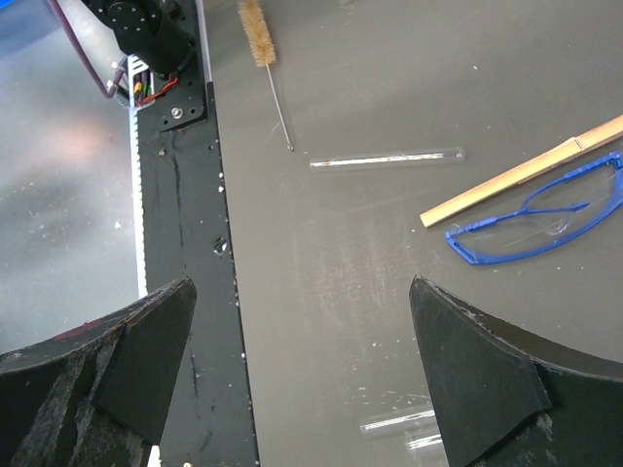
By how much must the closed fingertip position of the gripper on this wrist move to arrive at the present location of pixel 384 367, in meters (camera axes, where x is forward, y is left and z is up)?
(0.195, -0.070, -0.098)

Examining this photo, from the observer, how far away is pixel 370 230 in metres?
0.371

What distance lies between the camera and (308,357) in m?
0.370

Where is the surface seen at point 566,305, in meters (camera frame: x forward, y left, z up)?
(0.305, -0.206, -0.055)

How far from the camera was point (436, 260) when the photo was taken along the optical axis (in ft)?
1.133

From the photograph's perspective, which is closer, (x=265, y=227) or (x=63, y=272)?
(x=265, y=227)

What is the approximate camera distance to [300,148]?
413mm

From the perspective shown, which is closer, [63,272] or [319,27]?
[319,27]

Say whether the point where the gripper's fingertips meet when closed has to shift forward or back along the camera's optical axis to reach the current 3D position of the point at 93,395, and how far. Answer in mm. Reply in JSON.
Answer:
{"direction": "back", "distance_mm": 70}

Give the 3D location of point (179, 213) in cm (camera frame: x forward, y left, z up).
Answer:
(44.8, 15.5, 2.7)

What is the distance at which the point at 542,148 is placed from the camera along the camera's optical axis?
1.087 ft

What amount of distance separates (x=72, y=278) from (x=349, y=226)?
367 mm

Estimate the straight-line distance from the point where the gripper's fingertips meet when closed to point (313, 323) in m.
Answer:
0.234

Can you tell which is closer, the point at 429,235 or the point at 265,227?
the point at 429,235

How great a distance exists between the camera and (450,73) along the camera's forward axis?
1.218 ft

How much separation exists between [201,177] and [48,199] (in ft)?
0.832

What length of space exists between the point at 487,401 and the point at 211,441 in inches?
14.59

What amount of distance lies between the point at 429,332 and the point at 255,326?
29.0cm

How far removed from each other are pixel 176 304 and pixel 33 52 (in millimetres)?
697

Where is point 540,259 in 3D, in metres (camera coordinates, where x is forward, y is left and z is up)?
(0.317, -0.192, -0.019)

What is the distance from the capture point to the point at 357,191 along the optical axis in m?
0.382

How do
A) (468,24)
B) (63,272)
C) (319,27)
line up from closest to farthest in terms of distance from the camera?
(468,24) → (319,27) → (63,272)

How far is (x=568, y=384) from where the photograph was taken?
6.1cm

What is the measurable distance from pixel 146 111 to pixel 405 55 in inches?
13.02

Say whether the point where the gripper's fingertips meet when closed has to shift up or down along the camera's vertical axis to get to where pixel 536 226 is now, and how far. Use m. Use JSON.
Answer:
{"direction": "up", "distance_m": 0.029}

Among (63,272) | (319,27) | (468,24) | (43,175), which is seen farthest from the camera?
(43,175)

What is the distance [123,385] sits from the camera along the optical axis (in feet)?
0.301
